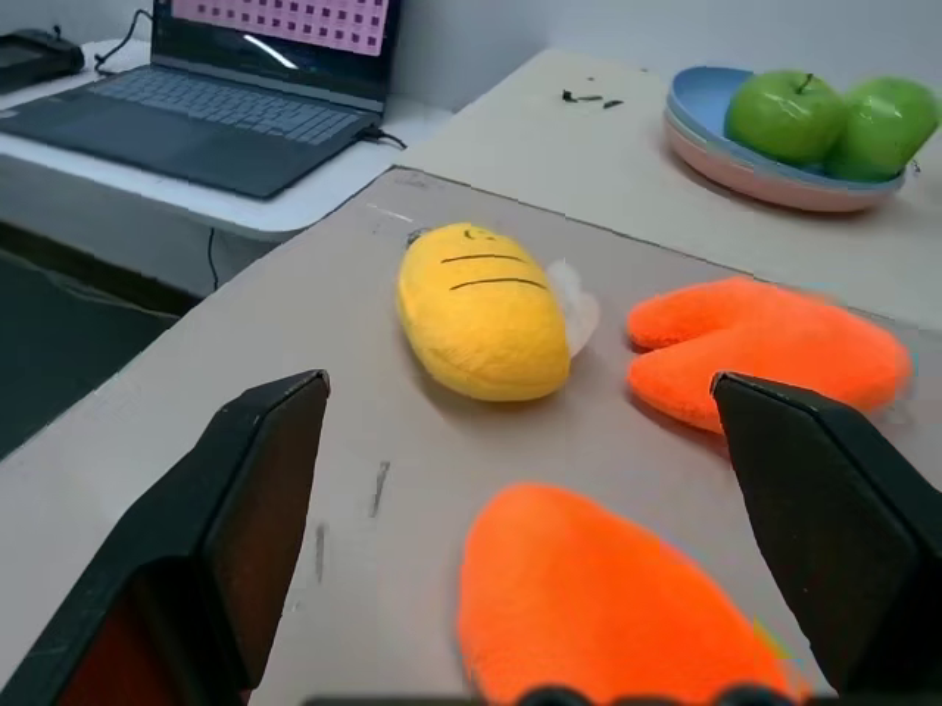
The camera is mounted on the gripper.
For a two-finger grasp, how wide is the toy at (495, 324)? Answer in meters. Round it. Number only.
0.09
camera to the toy at (495, 324) distance pls
Answer in meters. Round it. Number only.
0.23
